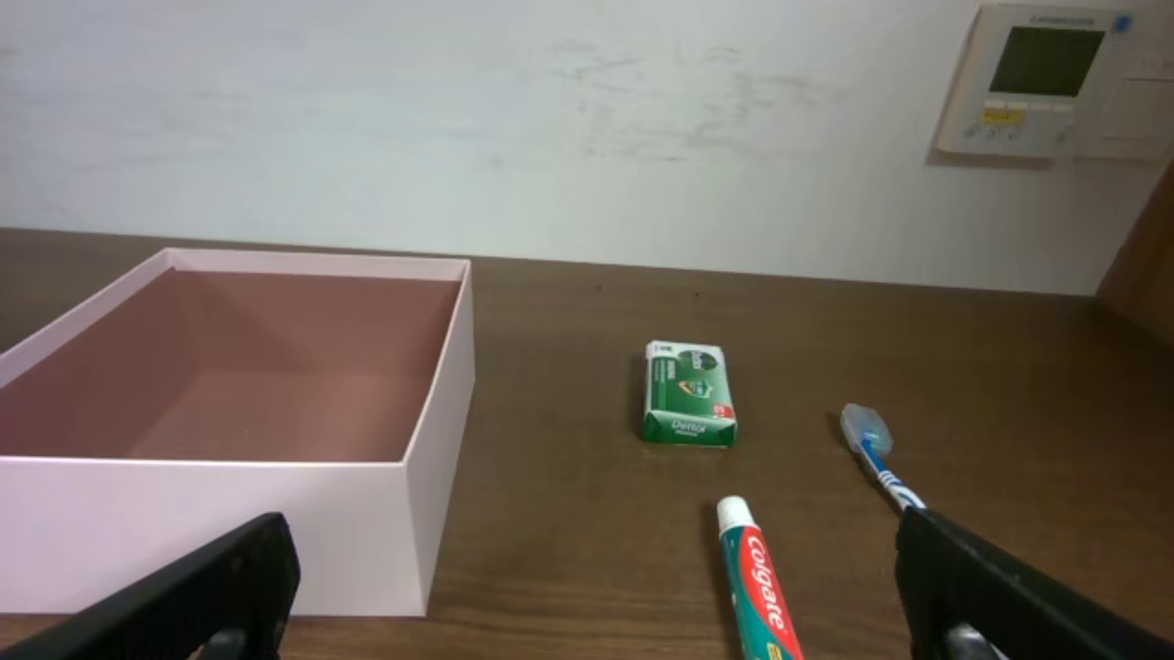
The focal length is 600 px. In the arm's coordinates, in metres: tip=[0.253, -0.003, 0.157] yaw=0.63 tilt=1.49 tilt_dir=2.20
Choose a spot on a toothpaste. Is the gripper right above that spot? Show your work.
Toothpaste: pixel (760, 605)
Where the gripper would land: below the picture
Offset right in the picture: about 0.086 m
Offset up in the picture: about 0.102 m
Picture right, in the arm's axes = (cos(yaw), sin(yaw)) = (cos(0.63), sin(0.63)) = (0.808, 0.589)
Picture up, in the arm's axes = (-sin(yaw), cos(yaw)) = (-0.589, 0.808)
Move = offset right * picture right + offset up * picture up = 0.086 * (0.808, 0.589) + 0.102 * (-0.589, 0.808) = (0.009, 0.133) m
Target = tip + move = (0.253, -0.003) + (0.009, 0.133) = (0.262, 0.130) m
Distance to move = sqrt(0.009^2 + 0.133^2) = 0.133 m
Lined up (within 0.02 m)? 0.133 >= 0.02, so no
